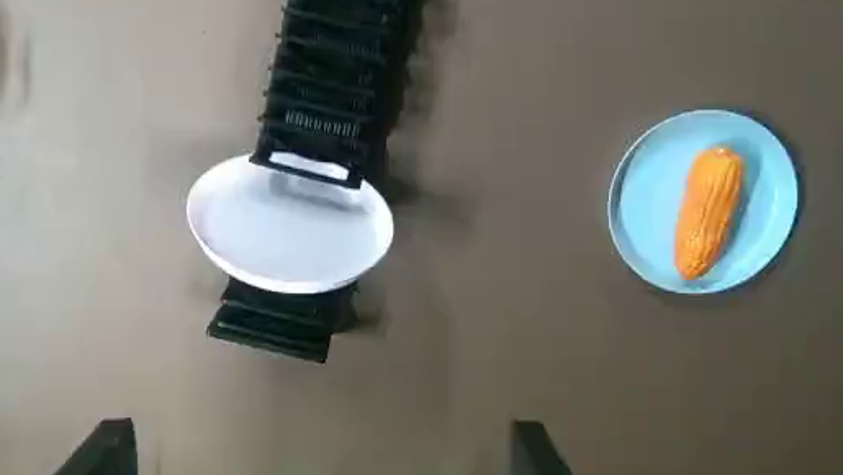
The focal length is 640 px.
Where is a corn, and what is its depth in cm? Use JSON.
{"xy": [704, 210], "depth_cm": 60.5}
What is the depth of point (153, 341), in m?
0.70
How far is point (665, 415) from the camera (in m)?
0.68
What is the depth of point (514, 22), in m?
0.62
